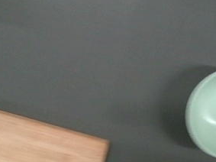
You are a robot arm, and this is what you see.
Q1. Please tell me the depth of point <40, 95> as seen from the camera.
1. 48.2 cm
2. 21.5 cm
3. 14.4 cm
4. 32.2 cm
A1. 1.

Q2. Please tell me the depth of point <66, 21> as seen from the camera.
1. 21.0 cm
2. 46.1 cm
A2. 2.

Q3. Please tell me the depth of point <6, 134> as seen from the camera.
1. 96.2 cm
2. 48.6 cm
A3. 2.

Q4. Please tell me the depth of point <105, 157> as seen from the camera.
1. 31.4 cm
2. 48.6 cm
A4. 2.

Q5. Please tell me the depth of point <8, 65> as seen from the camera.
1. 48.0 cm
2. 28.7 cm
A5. 1.

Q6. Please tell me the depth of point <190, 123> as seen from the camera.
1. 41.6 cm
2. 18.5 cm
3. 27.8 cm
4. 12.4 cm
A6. 1.

